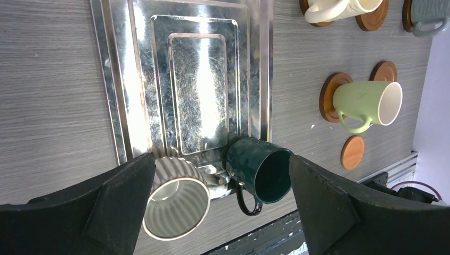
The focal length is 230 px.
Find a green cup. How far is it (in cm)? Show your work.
Position in the image: (257, 159)
Endpoints: (255, 214), (260, 140)
Size in pixels = sqrt((260 - 255)^2 + (214 - 140)^2) = 74 px
Real size ≈ 11.6 cm
Distance from the camera = focal length * real size / size in pixels = 230 * 11.6 / 74 = 36.1 cm
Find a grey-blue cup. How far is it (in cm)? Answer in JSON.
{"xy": [430, 10], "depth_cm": 53.6}
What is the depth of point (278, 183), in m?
0.373
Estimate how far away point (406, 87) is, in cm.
66.6
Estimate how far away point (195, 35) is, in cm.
32.2
